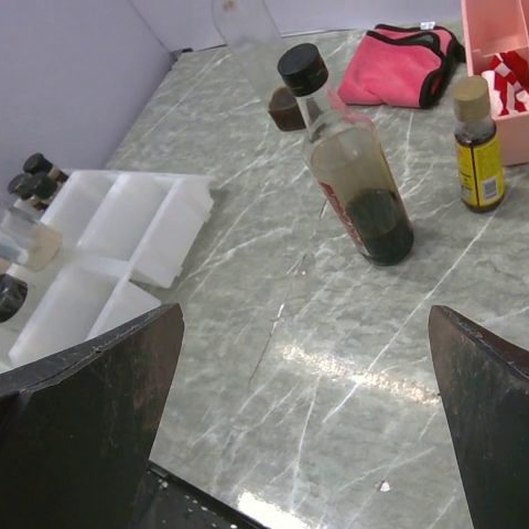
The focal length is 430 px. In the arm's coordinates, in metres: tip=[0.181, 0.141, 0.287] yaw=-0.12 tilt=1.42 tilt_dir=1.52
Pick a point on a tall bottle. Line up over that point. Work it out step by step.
Tall bottle: pixel (345, 157)
Spot straight below the gripper: (442, 438)
Gap right in the picture ~ -0.023 m
Gap up in the picture ~ 0.189 m
Picture right, in the arm's axes = (cos(yaw), sin(yaw)) = (cos(-0.12), sin(-0.12)) = (0.993, -0.120)
Picture up, in the arm's axes = (-sin(yaw), cos(yaw)) = (0.120, 0.993)
Move = gap right * picture right + gap up * picture up = -0.023 * (0.993, -0.120) + 0.189 * (0.120, 0.993) = (0.000, 0.190) m
New position = tip + move = (0.181, 0.141) + (0.000, 0.190) = (0.181, 0.331) m
Length of the move = sqrt(0.000**2 + 0.190**2) = 0.190 m
Lined up before the move (within 0.02 m)? 0.190 >= 0.02, so no
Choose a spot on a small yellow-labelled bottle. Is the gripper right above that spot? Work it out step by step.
Small yellow-labelled bottle: pixel (482, 181)
Spot straight below the gripper: (442, 438)
Gap right in the picture ~ 0.077 m
Gap up in the picture ~ 0.225 m
Picture right, in the arm's axes = (cos(yaw), sin(yaw)) = (cos(-0.12), sin(-0.12)) = (0.993, -0.120)
Picture up, in the arm's axes = (-sin(yaw), cos(yaw)) = (0.120, 0.993)
Move = gap right * picture right + gap up * picture up = 0.077 * (0.993, -0.120) + 0.225 * (0.120, 0.993) = (0.103, 0.214) m
New position = tip + move = (0.181, 0.141) + (0.103, 0.214) = (0.284, 0.355) m
Length of the move = sqrt(0.103**2 + 0.214**2) = 0.237 m
Lined up (within 0.02 m)? 0.237 >= 0.02, so no
